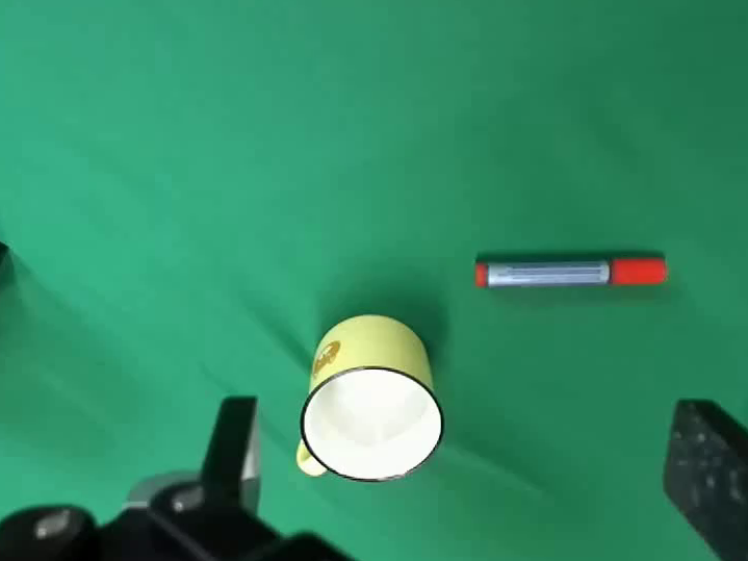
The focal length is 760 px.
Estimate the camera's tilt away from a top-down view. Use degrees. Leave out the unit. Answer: 27
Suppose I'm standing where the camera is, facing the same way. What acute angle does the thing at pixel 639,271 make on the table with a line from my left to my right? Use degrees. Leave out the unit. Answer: 0
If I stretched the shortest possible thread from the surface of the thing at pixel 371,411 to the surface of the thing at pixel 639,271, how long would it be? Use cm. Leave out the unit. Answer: 5.2
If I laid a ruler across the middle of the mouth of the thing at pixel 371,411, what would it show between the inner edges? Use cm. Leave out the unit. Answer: 8.8
